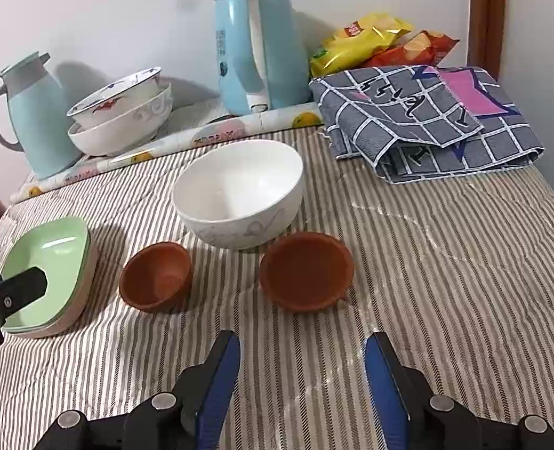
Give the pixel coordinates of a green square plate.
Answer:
(49, 274)

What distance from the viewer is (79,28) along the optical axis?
18.32 inches

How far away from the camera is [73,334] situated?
27.1 cm

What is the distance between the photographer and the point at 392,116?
0.355 metres

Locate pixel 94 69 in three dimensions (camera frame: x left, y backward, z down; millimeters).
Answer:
(368, -528, -317)

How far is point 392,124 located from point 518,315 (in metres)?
0.228

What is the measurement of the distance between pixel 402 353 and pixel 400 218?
0.458 feet

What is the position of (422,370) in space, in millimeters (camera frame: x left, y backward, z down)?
(-102, -197, 101)

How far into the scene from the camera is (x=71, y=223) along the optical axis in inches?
13.23

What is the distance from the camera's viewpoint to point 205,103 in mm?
587

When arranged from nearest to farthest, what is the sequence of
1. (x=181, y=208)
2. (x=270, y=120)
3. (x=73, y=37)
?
(x=181, y=208)
(x=270, y=120)
(x=73, y=37)

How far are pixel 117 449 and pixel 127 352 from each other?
0.723 feet

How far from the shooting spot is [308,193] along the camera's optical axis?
0.349 m

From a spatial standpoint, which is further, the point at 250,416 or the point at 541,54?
the point at 541,54

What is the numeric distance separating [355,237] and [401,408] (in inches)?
9.19

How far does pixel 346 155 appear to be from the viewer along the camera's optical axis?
37.0 centimetres

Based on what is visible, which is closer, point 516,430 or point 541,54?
point 516,430

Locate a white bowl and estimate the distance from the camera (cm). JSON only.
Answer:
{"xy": [238, 193], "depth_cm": 33.8}

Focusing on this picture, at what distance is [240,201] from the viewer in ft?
1.105
